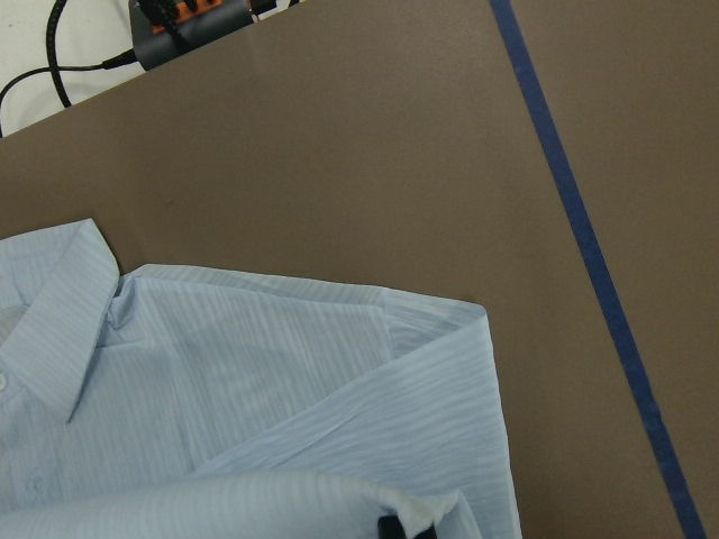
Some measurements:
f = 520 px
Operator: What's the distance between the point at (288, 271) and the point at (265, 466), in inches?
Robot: 4.4 inches
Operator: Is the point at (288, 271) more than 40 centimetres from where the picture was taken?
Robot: no
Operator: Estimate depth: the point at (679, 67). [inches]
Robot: 10.6 inches
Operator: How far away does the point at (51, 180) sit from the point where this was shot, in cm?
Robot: 32.2 centimetres
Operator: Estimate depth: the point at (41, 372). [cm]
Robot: 31.9 centimetres
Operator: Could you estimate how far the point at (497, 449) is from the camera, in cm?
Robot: 26.6 centimetres
